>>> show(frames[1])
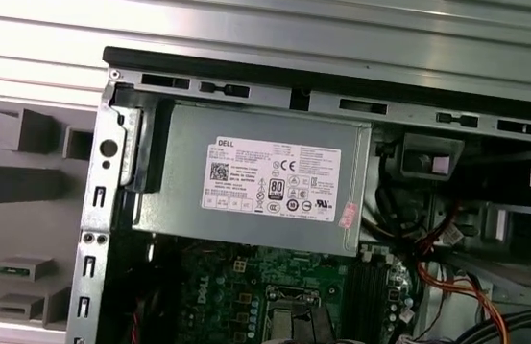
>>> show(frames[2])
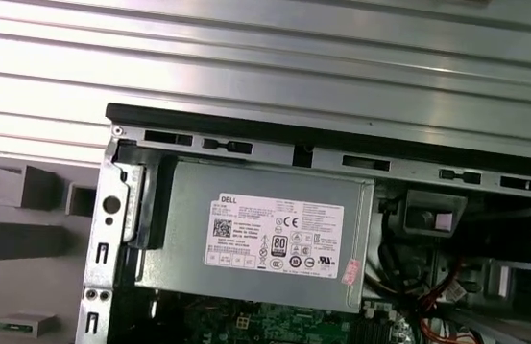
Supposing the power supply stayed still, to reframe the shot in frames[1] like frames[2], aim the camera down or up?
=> up
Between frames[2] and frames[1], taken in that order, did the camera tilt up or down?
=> down
